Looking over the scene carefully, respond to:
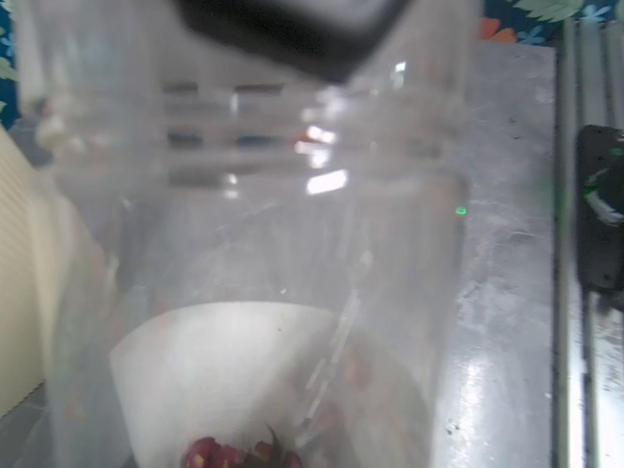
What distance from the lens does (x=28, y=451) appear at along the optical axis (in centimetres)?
24.6

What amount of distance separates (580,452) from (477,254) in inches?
6.51

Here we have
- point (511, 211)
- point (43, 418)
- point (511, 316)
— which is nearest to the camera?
point (43, 418)

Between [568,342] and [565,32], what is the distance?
0.439 m

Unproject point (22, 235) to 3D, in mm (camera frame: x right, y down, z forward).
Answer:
(-199, 1, 203)

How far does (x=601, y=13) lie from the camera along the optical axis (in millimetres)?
559

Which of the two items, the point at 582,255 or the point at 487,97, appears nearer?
the point at 582,255

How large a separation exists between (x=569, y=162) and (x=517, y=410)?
0.274 meters

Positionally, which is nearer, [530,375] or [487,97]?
[530,375]

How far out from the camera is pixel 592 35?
21.48 inches

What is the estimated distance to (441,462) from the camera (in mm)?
270

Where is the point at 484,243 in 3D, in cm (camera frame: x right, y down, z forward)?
(17.3, 1.1, 37.7)

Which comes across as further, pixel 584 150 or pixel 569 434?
pixel 584 150

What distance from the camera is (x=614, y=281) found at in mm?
345

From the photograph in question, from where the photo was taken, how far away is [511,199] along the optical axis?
409mm

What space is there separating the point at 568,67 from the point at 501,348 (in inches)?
15.36

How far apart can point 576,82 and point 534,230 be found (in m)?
0.241

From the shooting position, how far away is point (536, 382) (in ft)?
1.010

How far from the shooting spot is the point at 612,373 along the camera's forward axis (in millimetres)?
314

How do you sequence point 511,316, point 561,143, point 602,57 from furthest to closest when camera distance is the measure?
point 602,57 → point 561,143 → point 511,316

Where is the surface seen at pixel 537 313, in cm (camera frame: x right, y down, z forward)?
(20.1, 7.0, 34.0)

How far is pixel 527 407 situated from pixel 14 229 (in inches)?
15.94

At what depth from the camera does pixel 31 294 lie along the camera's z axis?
0.226 m
